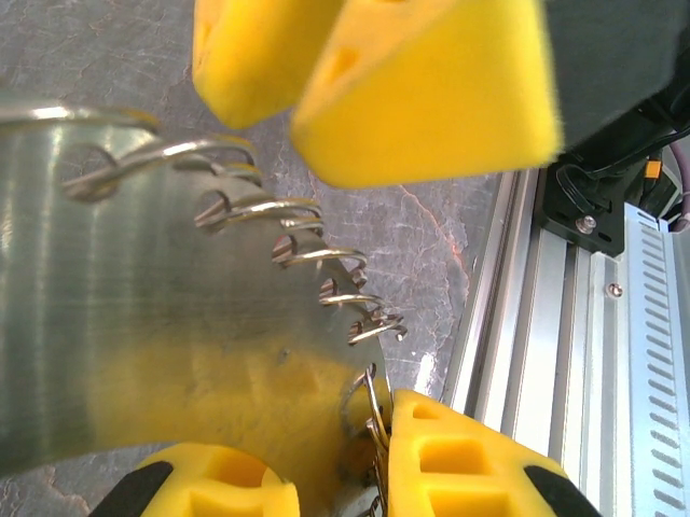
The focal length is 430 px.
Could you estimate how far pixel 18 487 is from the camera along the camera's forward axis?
16.2 centimetres

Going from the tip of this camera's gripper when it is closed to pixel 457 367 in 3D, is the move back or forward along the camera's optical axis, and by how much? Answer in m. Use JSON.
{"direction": "forward", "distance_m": 0.140}

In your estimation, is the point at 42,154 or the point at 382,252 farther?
the point at 382,252

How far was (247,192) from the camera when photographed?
0.197 ft

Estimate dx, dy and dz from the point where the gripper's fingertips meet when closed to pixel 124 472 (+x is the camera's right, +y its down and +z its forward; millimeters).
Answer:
(-90, 53, 79)

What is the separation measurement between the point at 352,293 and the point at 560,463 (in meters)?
0.21

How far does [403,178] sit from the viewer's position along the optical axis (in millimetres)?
69

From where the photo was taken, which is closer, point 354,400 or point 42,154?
point 42,154

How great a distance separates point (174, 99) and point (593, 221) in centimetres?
30.4

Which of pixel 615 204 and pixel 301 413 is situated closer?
pixel 301 413

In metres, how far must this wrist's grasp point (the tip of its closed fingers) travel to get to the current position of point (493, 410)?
0.16

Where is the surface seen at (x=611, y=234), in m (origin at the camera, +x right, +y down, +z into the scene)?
(0.201, -0.019, 0.310)

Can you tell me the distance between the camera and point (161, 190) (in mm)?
50

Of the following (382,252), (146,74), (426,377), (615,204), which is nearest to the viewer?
(426,377)

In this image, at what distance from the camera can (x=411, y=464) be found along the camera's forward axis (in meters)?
0.06

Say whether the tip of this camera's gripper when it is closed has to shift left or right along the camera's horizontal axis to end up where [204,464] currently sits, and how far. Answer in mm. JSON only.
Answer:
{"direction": "left", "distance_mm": 22}

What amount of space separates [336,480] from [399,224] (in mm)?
211

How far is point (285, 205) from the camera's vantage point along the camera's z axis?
0.216ft

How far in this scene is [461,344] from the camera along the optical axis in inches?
9.54

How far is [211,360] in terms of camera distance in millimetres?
57

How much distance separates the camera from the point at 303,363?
0.228 feet

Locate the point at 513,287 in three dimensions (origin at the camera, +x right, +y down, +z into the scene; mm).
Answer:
(113, 18, 276)

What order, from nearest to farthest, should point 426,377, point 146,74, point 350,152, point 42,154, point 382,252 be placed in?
1. point 42,154
2. point 350,152
3. point 426,377
4. point 382,252
5. point 146,74

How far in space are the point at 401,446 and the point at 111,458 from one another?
15.7 centimetres

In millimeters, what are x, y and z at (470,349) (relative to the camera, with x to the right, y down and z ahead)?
(75, 51, 242)

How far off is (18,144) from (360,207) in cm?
23.8
